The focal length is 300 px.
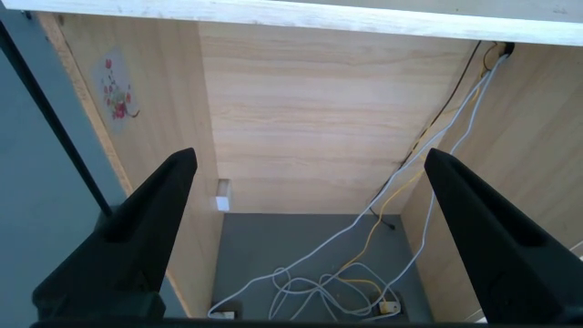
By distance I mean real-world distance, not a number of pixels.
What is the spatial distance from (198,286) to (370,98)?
713 mm

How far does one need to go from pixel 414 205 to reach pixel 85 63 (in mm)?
1119

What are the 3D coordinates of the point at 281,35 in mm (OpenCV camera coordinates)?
(-20, -334, 706)

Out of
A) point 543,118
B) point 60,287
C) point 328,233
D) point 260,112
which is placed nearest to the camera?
point 60,287

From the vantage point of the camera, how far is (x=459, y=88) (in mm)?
834

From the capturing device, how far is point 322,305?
105.0 centimetres

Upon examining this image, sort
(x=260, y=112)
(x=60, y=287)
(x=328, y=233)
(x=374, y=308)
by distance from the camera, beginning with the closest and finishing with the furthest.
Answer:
(x=60, y=287)
(x=260, y=112)
(x=374, y=308)
(x=328, y=233)

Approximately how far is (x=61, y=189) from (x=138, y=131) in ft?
3.699

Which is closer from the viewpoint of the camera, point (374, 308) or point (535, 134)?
point (535, 134)

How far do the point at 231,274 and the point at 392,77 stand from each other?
832 mm

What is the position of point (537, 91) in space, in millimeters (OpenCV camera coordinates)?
(550, -192, 665)

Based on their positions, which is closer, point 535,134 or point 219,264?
point 535,134

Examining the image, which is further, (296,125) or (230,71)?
(296,125)

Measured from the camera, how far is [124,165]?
42.9 centimetres

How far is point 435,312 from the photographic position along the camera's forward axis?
1050 millimetres

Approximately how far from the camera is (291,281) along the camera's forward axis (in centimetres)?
108.6

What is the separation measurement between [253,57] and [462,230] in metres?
0.721

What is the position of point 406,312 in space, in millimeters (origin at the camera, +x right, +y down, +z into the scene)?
(406, 476, 1061)

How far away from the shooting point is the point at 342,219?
1244 millimetres

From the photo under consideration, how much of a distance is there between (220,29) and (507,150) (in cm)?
75.1

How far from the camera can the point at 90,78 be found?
336 mm

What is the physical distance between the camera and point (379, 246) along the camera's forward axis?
118.9 cm

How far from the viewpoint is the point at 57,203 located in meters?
1.262
